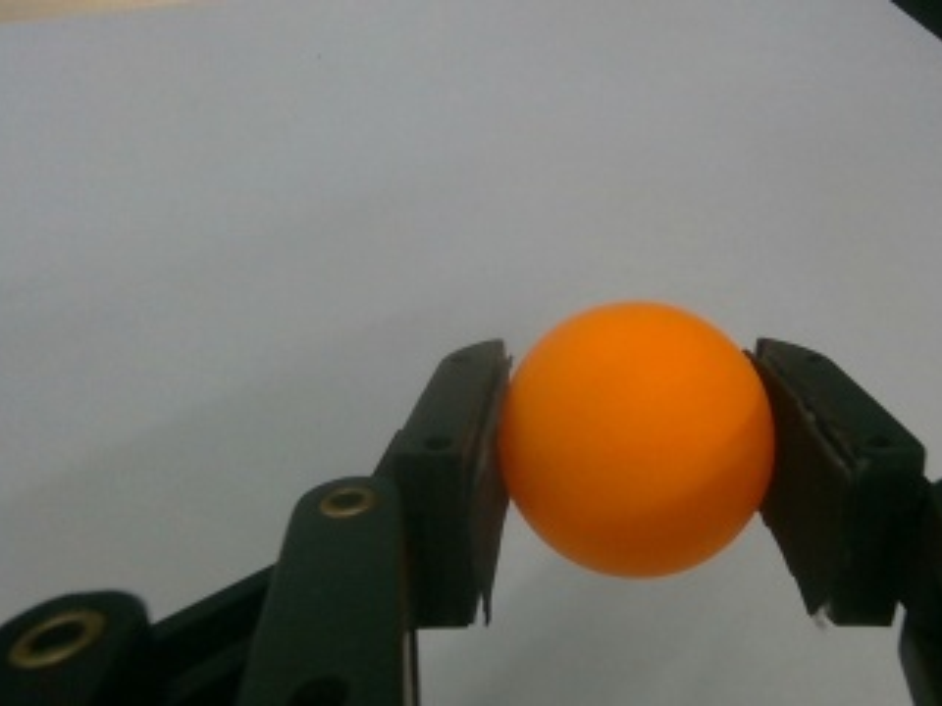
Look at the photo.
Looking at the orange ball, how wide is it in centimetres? roughly 3.4 cm
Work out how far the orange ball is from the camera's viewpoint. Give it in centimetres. I'd estimate 7.0 cm.
